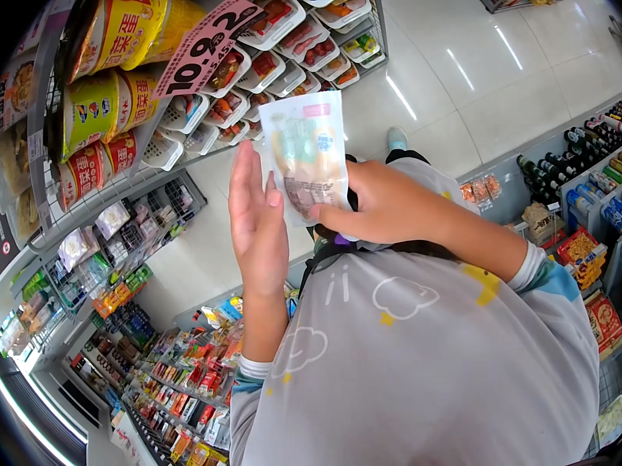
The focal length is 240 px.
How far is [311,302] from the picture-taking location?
304mm

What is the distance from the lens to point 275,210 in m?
0.22

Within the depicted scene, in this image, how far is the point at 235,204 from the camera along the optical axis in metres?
0.23

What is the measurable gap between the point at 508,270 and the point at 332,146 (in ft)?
0.83

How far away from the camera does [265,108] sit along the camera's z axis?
0.798ft

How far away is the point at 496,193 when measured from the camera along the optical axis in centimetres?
95.0

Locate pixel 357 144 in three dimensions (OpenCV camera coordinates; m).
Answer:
(0.245, -0.482, 1.213)

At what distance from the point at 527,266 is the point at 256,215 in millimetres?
331

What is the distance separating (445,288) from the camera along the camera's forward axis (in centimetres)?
20.5

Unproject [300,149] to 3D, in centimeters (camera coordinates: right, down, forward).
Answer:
(-1.2, -8.7, 23.9)

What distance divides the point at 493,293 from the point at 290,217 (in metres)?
0.27

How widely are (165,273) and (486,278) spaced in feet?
9.88

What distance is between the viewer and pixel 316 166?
23.2cm

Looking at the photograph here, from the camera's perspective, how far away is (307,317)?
0.937 feet

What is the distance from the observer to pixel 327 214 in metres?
0.23

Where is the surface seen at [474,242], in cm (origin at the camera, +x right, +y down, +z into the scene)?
(17.5, 1.0, 21.3)

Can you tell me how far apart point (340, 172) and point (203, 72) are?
1.117ft

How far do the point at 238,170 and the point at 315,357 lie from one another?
0.20m
